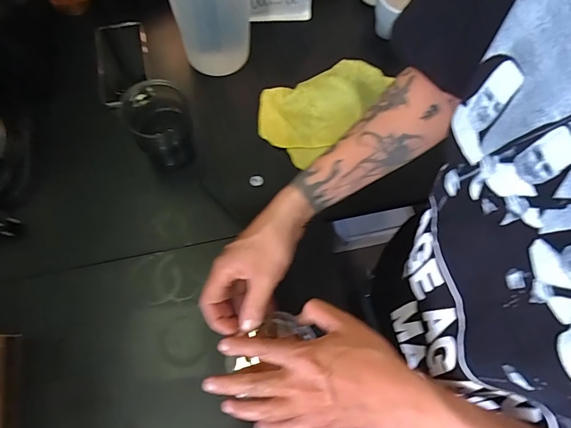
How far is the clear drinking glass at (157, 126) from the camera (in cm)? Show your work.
Endpoints: (138, 82), (184, 168)
Real span ≈ 13.7 cm
Apparent span = √((184 − 138)² + (168 − 82)²) = 98 px
Focal length ≈ 380 px
Distance = focal length × real span ÷ apparent span = 380 × 13.7 ÷ 98 = 53.1 cm
